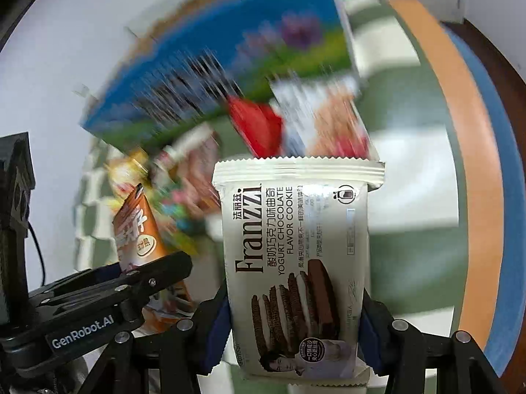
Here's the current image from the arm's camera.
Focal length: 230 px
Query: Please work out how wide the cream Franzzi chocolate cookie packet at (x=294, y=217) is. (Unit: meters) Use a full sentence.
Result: A grasp on the cream Franzzi chocolate cookie packet at (x=294, y=217) requires a jaw opening of about 0.064 m.
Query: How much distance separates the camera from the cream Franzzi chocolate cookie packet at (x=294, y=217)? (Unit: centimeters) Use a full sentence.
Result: The range from the camera to the cream Franzzi chocolate cookie packet at (x=294, y=217) is 9.5 cm.
